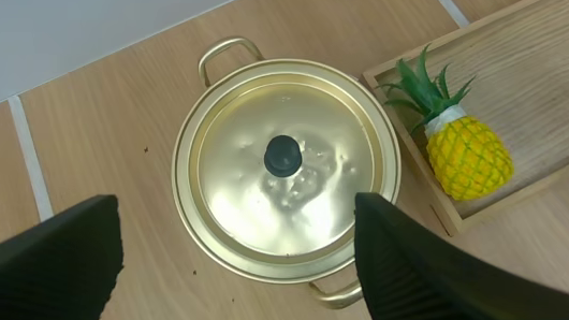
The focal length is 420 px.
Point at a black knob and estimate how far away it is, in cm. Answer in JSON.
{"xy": [282, 155], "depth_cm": 28.9}
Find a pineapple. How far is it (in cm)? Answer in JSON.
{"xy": [466, 155], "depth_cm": 31.6}
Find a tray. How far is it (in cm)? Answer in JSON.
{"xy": [564, 31], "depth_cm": 41.1}
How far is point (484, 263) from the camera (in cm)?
7.3
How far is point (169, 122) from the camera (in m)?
0.409
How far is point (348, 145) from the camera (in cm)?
31.7
